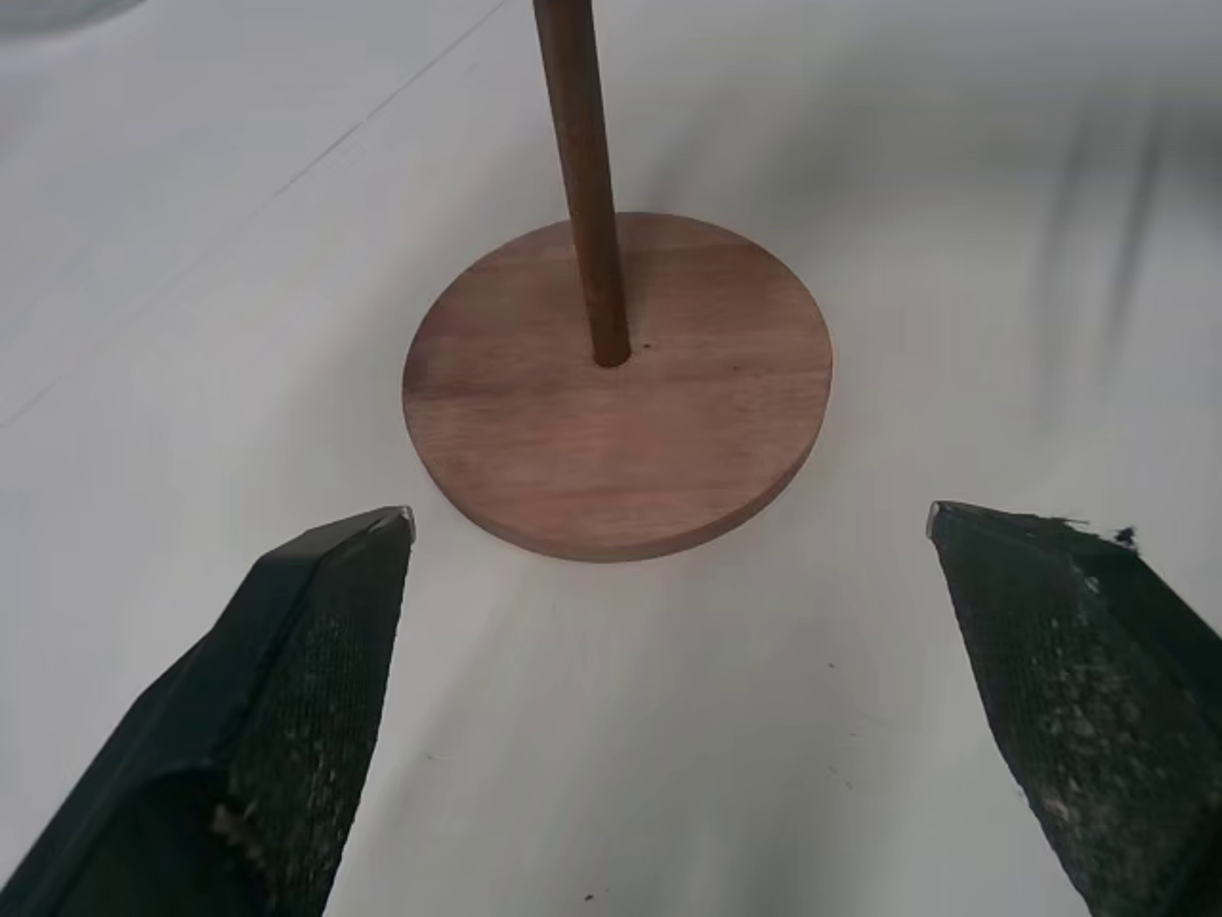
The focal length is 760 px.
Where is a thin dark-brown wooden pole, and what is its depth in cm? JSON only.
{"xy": [600, 295], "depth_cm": 20.9}
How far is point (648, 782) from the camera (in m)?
0.178
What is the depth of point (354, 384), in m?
0.255
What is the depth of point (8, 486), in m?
0.248
